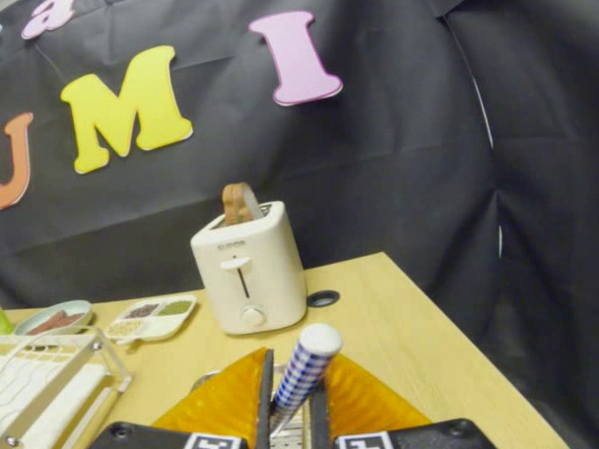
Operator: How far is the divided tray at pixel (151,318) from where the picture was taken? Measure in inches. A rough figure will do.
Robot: About 20 in from the camera.
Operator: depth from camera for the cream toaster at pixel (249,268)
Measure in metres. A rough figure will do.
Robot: The depth is 0.38 m.
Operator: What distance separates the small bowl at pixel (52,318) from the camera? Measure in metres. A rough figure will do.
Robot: Roughly 0.53 m from the viewpoint.
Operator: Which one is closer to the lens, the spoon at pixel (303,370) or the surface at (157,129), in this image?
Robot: The spoon at pixel (303,370), by the look of it.
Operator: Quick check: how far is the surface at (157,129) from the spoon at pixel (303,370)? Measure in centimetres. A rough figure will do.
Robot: Roughly 77 cm.
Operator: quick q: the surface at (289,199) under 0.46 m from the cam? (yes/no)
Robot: no
